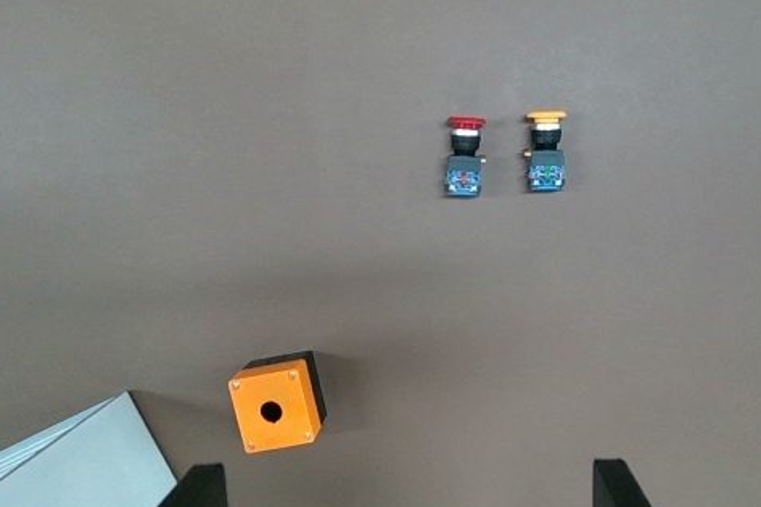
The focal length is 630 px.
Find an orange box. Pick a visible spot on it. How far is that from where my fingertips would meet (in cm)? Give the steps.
Where the fingertips would meet: at (410, 472), depth ≈ 16.4 cm
Orange box: at (277, 395), depth ≈ 61.0 cm
Forward = object depth - fingertip depth = 61.0 - 16.4 = 44.6 cm
Right of the fingertips ≈ -15.9 cm
Down from the fingertips ≈ 8.7 cm
Total distance = sqrt(forward^2 + right^2 + down^2) = sqrt(44.6^2 + (-15.9)^2 + 8.7^2) = 48.1 cm
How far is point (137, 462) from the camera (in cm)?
63.1
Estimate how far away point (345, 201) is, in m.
0.646
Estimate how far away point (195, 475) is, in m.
0.145
